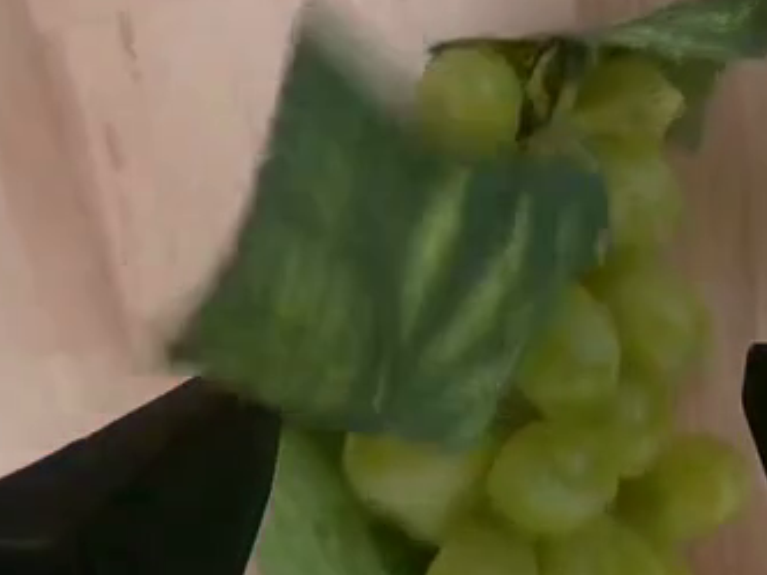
- How far away is the cloth leaf at [393, 273] from the hand's fingertips?
- 3.5 cm.
- How far away is the green grapes at [599, 426] from the hand's fingertips?
- 1.4 cm.
